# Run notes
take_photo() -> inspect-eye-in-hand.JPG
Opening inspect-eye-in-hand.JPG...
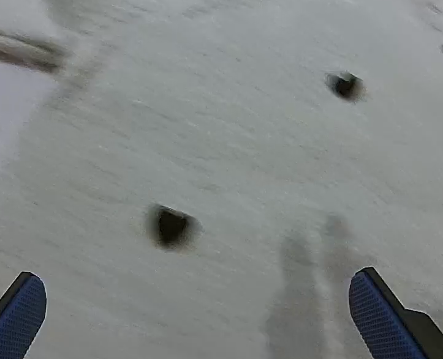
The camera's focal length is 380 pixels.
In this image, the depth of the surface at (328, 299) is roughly 16.5 cm.
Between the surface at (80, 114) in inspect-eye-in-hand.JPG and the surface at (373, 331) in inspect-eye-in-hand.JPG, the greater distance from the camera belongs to the surface at (80, 114) in inspect-eye-in-hand.JPG.
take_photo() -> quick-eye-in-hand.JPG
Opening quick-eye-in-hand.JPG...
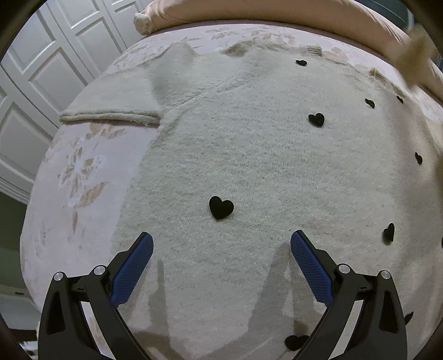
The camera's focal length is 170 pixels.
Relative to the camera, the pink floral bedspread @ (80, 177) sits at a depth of 18.2 cm.
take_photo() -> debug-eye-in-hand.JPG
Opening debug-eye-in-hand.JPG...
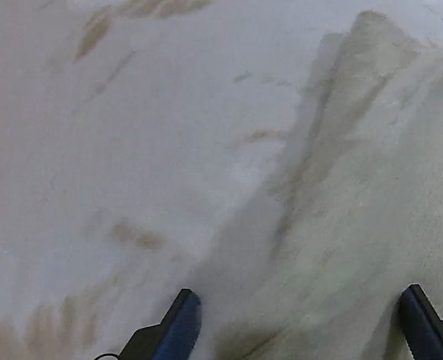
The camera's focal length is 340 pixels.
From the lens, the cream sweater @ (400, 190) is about 14.1 cm away.
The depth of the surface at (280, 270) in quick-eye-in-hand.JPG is 11.2 cm.
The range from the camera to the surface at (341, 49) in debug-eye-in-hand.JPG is 17.6 cm.
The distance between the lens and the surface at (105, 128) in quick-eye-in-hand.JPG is 21.0 cm.
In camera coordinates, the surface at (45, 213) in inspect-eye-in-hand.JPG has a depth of 16.7 cm.
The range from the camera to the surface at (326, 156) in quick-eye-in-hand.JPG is 14.1 cm.
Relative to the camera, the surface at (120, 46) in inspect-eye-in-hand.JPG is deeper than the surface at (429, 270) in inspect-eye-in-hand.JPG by 4.2 cm.
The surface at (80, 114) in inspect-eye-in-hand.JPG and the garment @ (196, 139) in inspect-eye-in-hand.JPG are 6.5 cm apart.
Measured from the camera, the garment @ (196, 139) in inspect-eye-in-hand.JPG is 19.5 cm away.
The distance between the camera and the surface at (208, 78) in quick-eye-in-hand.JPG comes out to 20.3 cm.
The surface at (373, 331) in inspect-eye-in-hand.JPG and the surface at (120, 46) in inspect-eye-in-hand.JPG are 20.6 cm apart.
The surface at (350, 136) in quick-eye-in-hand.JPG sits 14.6 cm from the camera.
